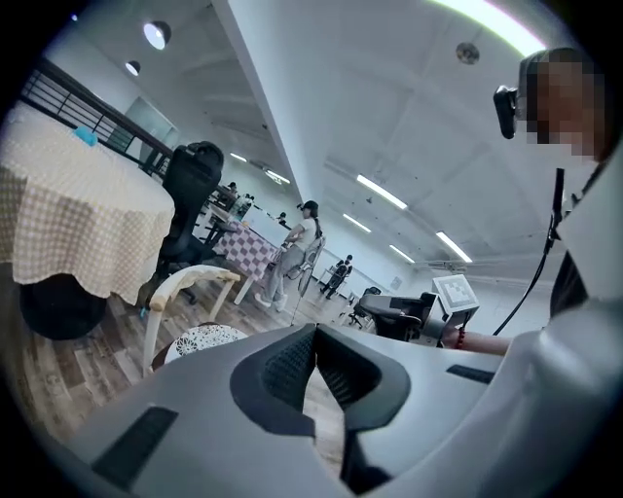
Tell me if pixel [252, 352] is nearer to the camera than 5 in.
yes
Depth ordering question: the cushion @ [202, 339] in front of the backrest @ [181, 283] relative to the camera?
no
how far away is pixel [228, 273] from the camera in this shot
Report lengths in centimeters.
51.6 cm
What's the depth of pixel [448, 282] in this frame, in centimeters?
19.5 cm
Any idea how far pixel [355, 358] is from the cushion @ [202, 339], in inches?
23.2 in
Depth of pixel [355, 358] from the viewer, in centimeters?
6.6 cm
